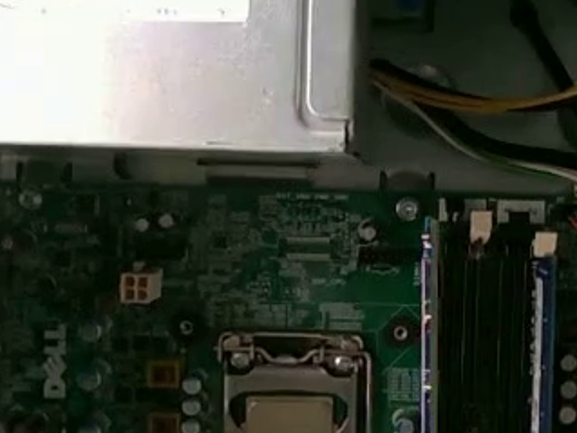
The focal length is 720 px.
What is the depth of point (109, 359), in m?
0.250
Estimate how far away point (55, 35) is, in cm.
10.8
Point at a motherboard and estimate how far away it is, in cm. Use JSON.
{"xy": [183, 366], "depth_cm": 24.9}
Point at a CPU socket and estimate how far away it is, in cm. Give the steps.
Position in the image: (295, 388)
Edge pixels: (225, 428), (366, 428)
Span in pixels = 366 - 225 = 141 px
Real span: about 4.8 cm
Depth = focal length * real span / span in pixels = 720 * 4.8 / 141 = 24.5 cm
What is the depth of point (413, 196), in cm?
25.1
